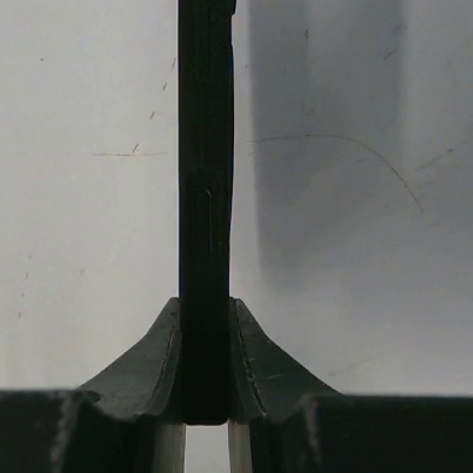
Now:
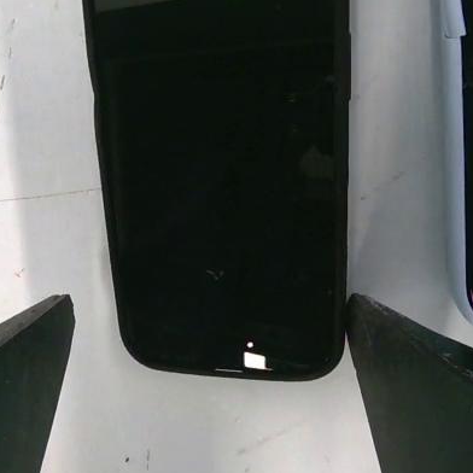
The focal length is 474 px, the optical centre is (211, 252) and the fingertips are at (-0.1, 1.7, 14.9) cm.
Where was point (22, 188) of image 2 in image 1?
[180, 143]
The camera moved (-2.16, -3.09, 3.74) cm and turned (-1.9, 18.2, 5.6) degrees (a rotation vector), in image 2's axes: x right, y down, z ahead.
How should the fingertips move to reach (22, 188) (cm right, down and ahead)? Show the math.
In image 1: (180, 143)
Lens distortion: small
Corrected for the turn = (180, 143) rotated by (1.9, -18.2, -5.6) degrees = (7, 128)
Shift in y = 128 - 188 = -60 px
Pixels from centre = 128 - 252 = -124 px
Depth = (focal length · move down - pixels from centre · move ahead) / shift = (474 · (-3.09) - (-124) · 3.74) / (-60) = (-1464.66 - (-463.76)) / (-60) = -1000.9 / (-60) = 16.7 cm
Right of the camera = (x - centre x) · depth / focal length = (22 - 211) · 16.7 / 474 = -6.7 cm
Down from the camera = (y - centre y) · depth / focal length = (188 - 252) · 16.7 / 474 = -2.3 cm
Offset = (right, down, depth) - fingertips = (-6.7, -2.3, 16.7) - (-0.1, 1.7, 14.9) = (-6.6, -4.0, 1.8) cm
Would the fingertips close on that exact spot? no
